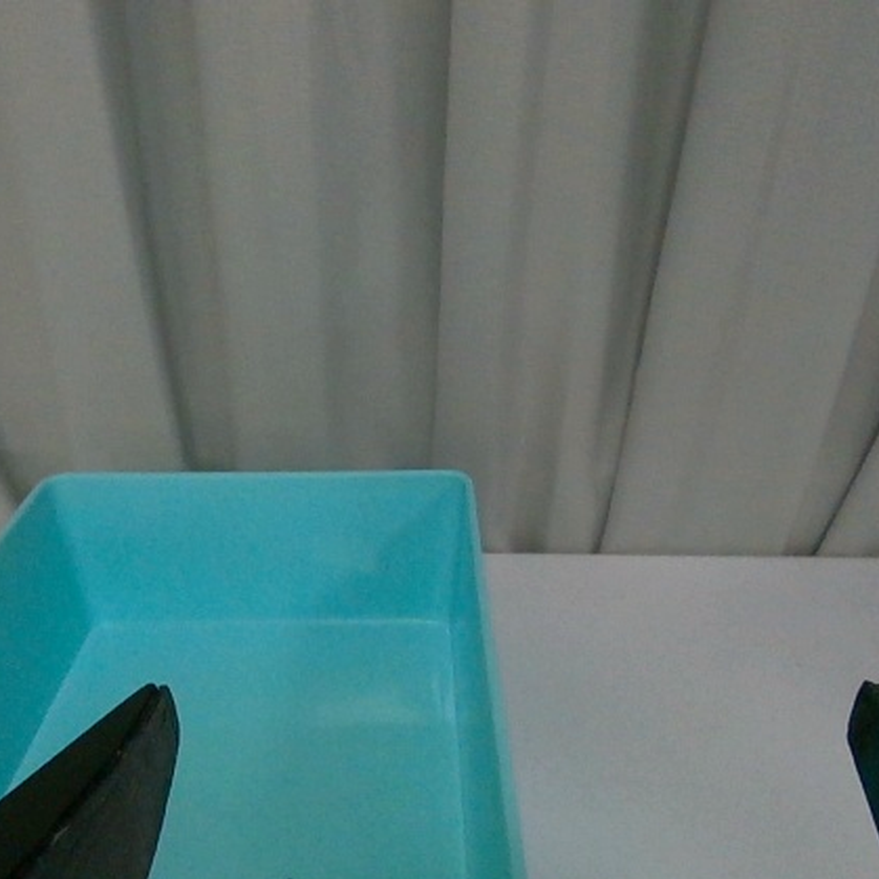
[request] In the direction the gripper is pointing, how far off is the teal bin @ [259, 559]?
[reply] 33.6 cm
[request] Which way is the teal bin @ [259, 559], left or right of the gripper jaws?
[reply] Left
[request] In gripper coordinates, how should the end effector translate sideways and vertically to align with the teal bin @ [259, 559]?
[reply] 10.6 cm to the left and 19.8 cm down
